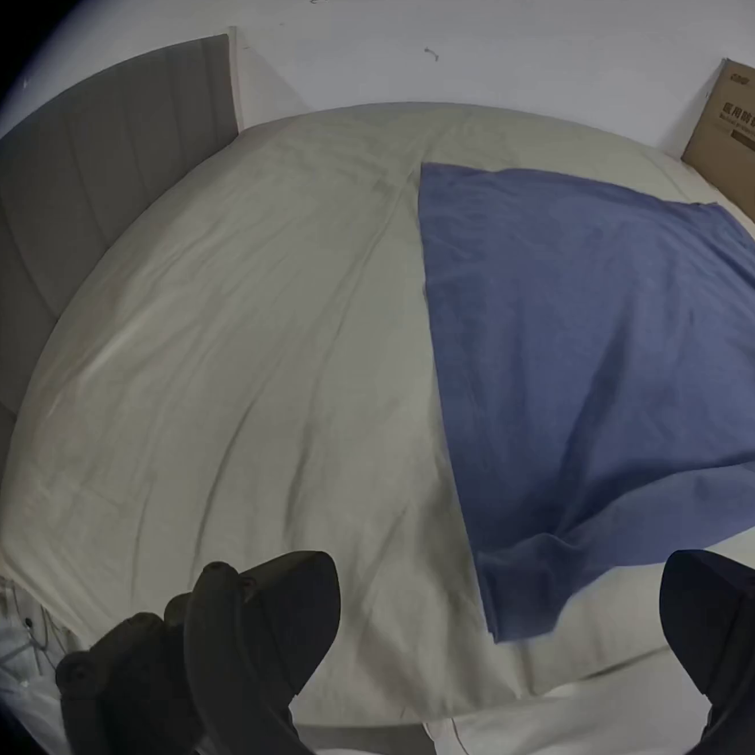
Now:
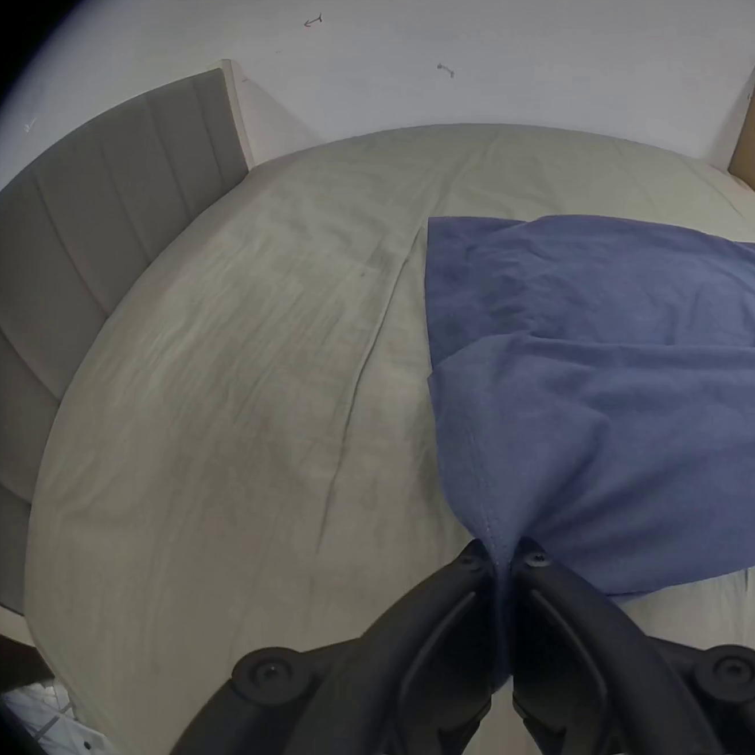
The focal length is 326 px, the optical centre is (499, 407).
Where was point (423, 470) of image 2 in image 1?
[421, 293]
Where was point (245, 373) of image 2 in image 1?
[276, 251]
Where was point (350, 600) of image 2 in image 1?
[364, 365]
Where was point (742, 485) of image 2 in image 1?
[652, 329]
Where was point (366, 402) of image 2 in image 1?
[379, 260]
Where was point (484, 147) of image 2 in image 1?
[460, 121]
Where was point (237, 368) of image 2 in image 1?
[267, 249]
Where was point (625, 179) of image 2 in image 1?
[578, 153]
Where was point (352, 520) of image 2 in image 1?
[369, 319]
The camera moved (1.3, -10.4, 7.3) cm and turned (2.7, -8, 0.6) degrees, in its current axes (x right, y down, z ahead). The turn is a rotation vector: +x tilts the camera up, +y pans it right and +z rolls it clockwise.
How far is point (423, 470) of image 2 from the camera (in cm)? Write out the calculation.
Same point in image 1: (421, 293)
Lens distortion: too large to triangulate
Depth ≈ 15.9 cm
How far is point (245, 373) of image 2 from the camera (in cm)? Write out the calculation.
Same point in image 1: (276, 251)
Lens distortion: too large to triangulate
Depth ≈ 18.7 cm
